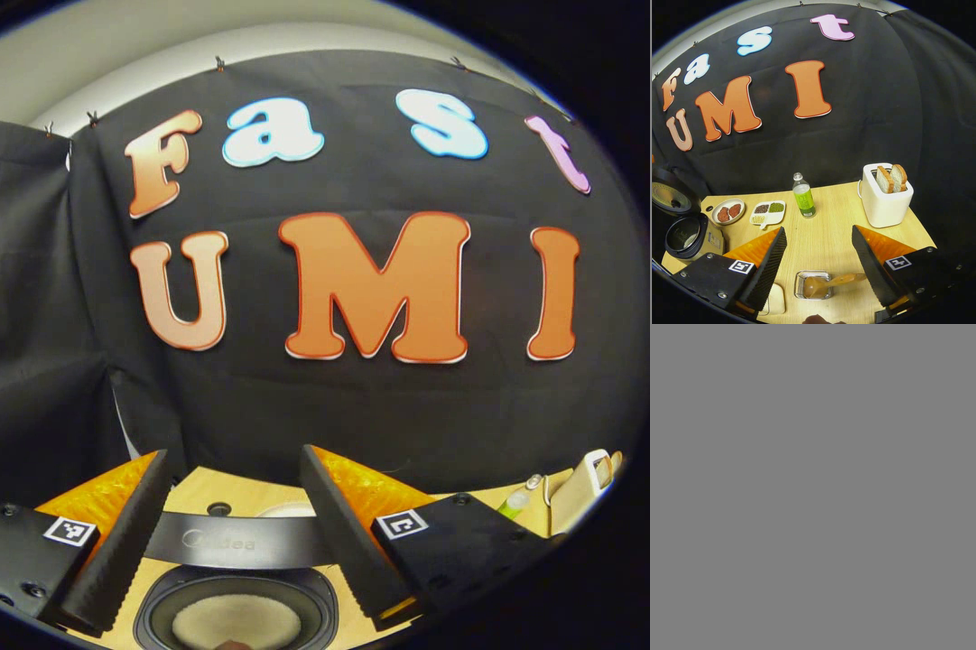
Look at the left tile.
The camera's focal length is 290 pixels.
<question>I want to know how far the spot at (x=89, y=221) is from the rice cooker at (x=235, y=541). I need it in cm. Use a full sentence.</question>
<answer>Measured in 3D, the distance from the spot at (x=89, y=221) to the rice cooker at (x=235, y=541) is 101.8 cm.</answer>
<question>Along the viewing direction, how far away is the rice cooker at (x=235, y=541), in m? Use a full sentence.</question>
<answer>Relative to the camera, the rice cooker at (x=235, y=541) sits at a depth of 0.096 m.</answer>
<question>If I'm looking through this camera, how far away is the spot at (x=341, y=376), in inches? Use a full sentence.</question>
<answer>Looking through the camera, the spot at (x=341, y=376) is about 23.0 in away.</answer>
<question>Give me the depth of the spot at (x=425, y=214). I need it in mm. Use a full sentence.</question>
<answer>In camera coordinates, the spot at (x=425, y=214) has a depth of 481 mm.</answer>
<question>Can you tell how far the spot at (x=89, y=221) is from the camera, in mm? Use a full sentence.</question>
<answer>The z-distance from the camera to the spot at (x=89, y=221) is 640 mm.</answer>
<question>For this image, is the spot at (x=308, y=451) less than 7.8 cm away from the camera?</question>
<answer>Nope</answer>
